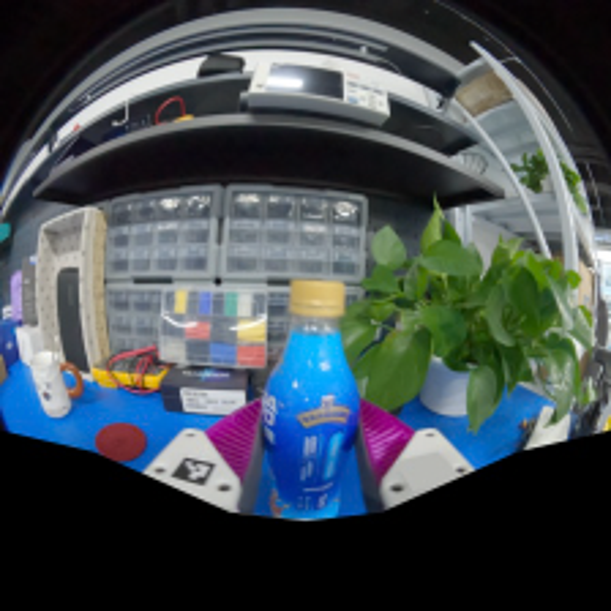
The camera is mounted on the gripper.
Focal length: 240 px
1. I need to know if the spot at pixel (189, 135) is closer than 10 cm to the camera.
no
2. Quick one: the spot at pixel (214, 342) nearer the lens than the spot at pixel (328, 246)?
yes
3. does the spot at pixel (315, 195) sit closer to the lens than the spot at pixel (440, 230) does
no
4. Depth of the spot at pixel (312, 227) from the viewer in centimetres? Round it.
43 cm
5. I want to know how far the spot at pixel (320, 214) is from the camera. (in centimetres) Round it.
42 cm
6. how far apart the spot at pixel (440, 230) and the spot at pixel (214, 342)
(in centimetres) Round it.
41 cm
